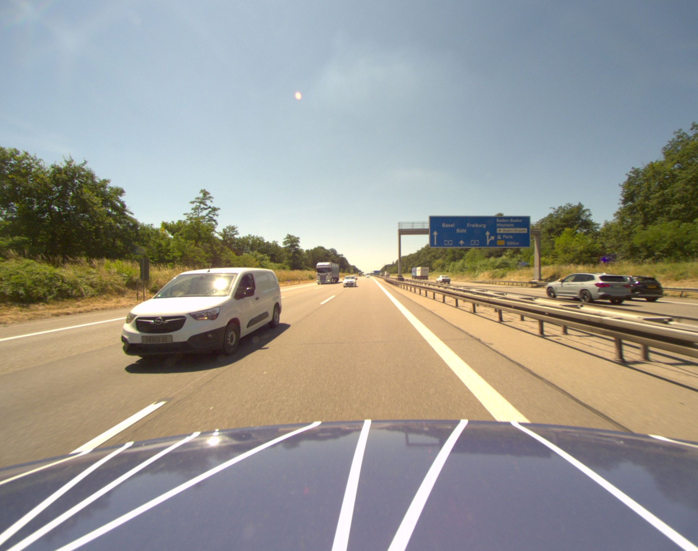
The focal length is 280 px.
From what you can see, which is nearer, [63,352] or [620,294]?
[63,352]

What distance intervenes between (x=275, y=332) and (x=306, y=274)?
6833cm

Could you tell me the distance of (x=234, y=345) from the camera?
6.03 m

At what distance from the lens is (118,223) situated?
3113cm

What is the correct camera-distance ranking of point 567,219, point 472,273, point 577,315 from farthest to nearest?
point 472,273 → point 567,219 → point 577,315

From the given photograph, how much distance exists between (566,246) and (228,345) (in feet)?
195

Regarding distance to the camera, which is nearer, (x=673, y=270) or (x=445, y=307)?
(x=445, y=307)

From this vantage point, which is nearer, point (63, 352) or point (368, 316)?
point (63, 352)

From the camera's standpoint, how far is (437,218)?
39.3 m

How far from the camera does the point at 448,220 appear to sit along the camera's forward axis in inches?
1543

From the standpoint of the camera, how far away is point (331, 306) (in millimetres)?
15159

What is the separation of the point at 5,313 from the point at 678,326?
25.1 meters

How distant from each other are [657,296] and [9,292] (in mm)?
27920

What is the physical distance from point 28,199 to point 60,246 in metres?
4.89

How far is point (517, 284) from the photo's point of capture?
42744 millimetres

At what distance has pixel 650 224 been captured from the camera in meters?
31.7

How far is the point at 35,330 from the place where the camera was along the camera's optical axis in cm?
1125

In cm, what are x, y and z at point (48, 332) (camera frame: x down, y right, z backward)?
(196, -1025, -1053)

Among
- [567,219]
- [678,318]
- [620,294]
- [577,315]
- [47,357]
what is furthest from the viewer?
[567,219]

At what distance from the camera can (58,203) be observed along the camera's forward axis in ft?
82.7

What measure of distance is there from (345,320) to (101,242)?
89.0 feet

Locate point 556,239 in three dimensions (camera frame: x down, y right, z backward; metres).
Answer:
(-6.76, 39.71, -51.59)

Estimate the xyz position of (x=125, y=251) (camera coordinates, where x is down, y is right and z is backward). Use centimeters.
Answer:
(-254, -2354, -3205)
